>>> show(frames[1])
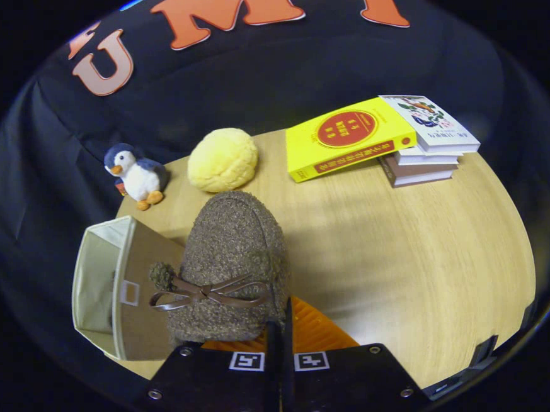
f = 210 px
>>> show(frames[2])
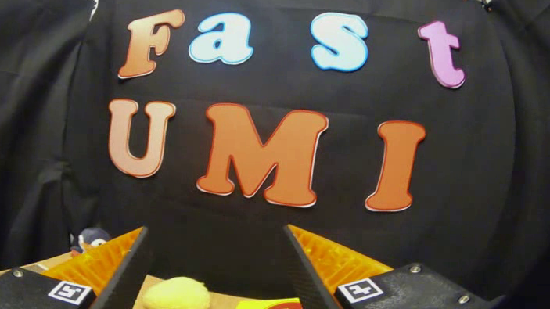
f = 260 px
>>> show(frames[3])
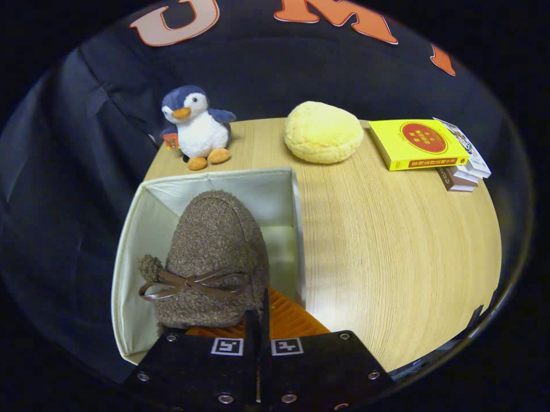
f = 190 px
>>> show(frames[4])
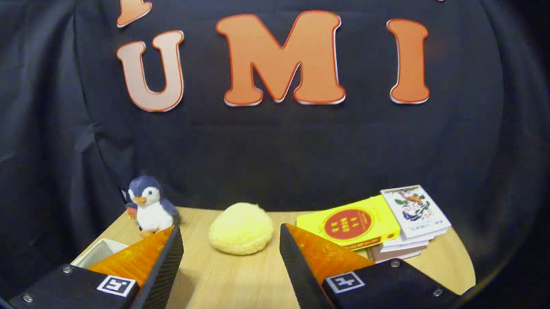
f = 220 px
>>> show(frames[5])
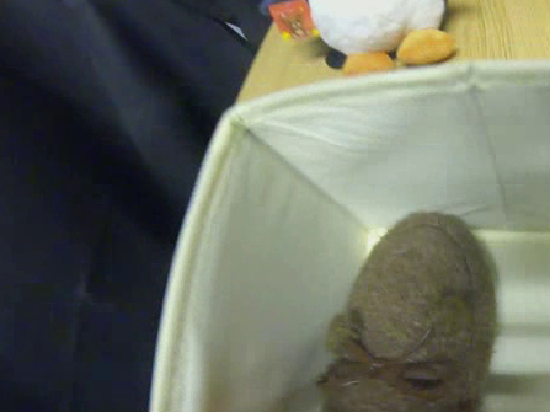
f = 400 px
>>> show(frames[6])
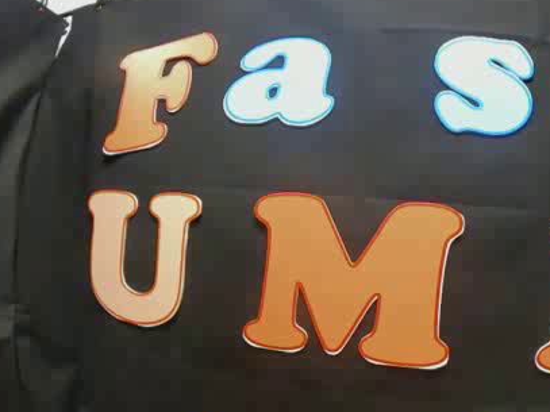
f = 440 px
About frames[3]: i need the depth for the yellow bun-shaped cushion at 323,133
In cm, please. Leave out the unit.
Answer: 31.5
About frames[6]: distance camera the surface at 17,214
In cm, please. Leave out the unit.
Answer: 108.6
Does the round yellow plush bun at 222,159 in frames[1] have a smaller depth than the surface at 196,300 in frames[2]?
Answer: Yes.
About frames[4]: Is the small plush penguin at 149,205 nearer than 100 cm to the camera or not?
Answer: Yes.
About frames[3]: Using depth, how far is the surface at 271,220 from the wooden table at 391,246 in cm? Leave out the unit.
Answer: 23.3
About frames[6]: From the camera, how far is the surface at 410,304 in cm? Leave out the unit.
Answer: 70.3
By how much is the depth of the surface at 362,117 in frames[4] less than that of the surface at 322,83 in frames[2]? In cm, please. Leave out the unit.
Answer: 11.1
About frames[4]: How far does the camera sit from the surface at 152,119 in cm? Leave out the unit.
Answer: 74.3
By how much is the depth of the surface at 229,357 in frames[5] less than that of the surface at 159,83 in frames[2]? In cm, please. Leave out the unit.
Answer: 68.6
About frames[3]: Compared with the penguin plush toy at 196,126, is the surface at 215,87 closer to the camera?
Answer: No.
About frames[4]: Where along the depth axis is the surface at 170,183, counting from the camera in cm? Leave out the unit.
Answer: 87.8
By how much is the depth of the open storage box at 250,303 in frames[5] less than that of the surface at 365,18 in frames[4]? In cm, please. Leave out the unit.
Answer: 36.0
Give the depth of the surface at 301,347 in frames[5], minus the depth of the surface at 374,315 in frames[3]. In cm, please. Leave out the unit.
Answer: -5.5
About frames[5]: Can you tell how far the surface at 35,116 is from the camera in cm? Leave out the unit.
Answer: 61.4
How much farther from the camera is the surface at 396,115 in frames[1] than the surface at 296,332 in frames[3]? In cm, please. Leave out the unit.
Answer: 26.1
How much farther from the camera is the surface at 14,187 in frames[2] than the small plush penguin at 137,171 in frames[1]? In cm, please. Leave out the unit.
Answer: 16.8
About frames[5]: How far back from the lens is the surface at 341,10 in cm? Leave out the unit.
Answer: 30.5
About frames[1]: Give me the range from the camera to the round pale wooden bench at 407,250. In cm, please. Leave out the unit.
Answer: 28.3
